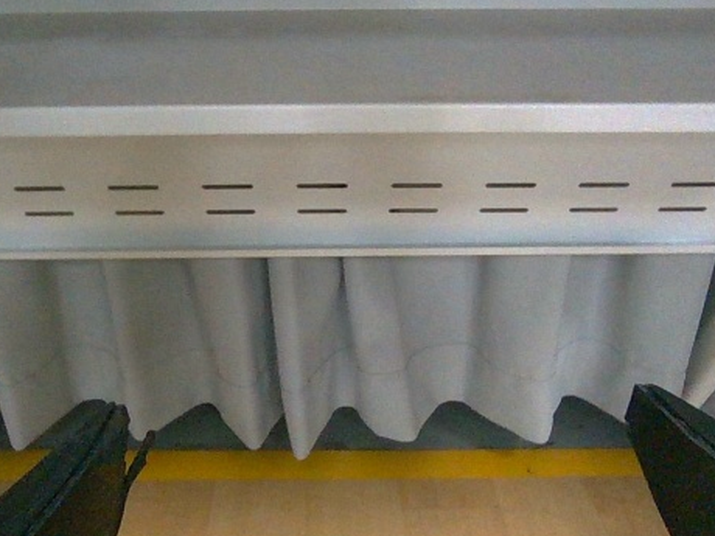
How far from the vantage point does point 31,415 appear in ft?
2.446

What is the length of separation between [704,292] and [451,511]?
15.02 inches

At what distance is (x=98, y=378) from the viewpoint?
770mm

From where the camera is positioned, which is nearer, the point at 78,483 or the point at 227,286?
the point at 78,483

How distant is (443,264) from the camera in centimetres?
72.0

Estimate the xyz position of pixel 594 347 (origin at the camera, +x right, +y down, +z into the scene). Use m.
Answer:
(0.292, 0.099, 0.794)

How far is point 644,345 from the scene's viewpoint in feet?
2.410

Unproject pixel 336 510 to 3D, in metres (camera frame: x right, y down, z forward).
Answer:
(-0.027, 0.299, 0.760)

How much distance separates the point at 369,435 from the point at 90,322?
0.399 metres

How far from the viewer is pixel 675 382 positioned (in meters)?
0.735

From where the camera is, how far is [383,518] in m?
0.758

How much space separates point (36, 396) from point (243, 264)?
13.24 inches

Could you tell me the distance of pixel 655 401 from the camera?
3.85 inches

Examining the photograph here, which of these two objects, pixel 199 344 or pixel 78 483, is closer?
pixel 78 483

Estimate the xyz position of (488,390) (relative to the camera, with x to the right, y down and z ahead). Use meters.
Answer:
(0.158, 0.149, 0.769)

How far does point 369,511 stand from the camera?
762 millimetres

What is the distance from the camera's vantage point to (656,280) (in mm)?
694

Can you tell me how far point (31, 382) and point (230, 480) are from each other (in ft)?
0.909

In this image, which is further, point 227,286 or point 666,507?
point 227,286

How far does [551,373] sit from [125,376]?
50.2 centimetres

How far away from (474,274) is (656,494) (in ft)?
2.100
